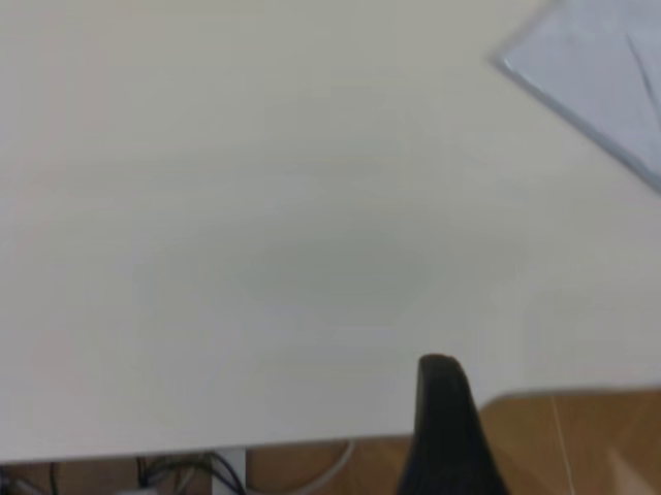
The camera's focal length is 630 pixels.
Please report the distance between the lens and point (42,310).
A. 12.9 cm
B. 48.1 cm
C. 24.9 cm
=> B
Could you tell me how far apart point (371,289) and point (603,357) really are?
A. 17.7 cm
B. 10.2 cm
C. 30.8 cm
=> A
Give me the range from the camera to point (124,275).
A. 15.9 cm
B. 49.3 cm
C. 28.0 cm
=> B
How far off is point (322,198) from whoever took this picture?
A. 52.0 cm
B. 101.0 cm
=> A
